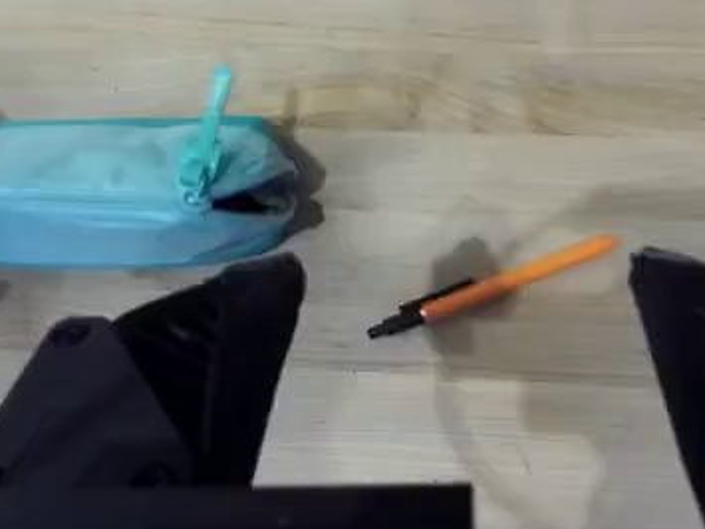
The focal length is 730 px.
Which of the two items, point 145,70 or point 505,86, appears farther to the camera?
point 145,70

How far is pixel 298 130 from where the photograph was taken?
1.402 ft

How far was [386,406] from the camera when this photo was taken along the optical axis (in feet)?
1.36

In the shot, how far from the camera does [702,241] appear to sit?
0.37 m

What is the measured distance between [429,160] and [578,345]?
132 millimetres

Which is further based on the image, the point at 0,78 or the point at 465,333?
the point at 0,78

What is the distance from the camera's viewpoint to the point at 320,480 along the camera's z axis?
0.42m

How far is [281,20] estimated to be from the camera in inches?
16.96

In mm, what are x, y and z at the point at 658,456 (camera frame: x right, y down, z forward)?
(163, 103, 377)

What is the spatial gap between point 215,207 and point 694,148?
25.2 centimetres

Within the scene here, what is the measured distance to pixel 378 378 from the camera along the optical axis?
415 millimetres

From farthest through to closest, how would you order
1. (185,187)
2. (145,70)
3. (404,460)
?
(145,70) > (404,460) > (185,187)

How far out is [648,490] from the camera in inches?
14.89

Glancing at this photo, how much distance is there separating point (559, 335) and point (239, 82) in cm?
23.6

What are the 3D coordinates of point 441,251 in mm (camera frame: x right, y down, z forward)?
(50, -7, 406)

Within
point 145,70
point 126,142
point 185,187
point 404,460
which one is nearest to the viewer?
point 185,187

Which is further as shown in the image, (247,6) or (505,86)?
(247,6)

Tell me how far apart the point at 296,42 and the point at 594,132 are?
0.18 meters

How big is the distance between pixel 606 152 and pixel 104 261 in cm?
27.5

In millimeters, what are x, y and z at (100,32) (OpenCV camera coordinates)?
(-151, -141, 459)

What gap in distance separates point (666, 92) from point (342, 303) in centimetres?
21.6

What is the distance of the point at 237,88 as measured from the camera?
0.44 m

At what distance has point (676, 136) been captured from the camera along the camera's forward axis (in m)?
0.37
